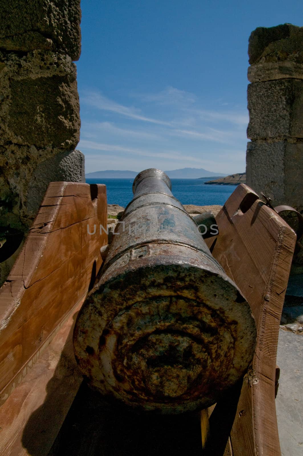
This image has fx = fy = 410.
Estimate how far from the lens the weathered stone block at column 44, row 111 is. 115.3 in
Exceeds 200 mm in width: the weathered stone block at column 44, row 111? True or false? true
